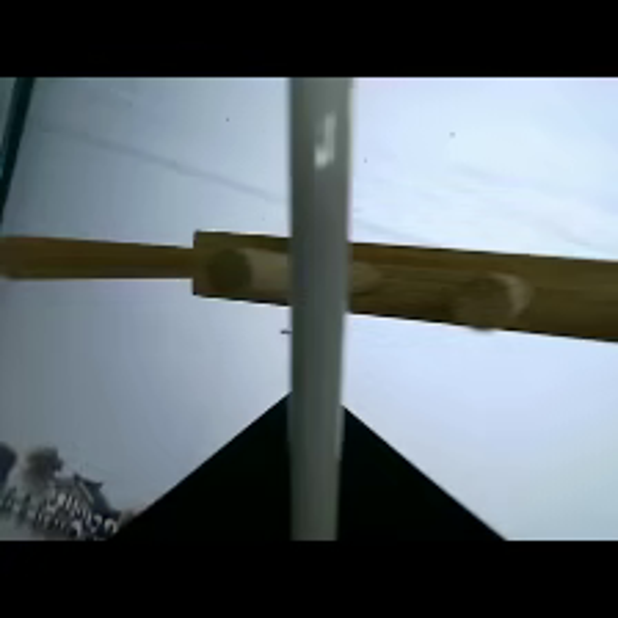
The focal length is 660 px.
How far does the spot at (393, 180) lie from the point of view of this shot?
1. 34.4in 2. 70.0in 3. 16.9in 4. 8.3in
4
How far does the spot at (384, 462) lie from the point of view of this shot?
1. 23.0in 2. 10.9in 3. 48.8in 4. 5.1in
4
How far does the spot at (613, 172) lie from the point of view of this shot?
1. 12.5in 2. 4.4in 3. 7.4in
3
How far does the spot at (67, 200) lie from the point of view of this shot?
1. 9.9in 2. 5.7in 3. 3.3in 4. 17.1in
1
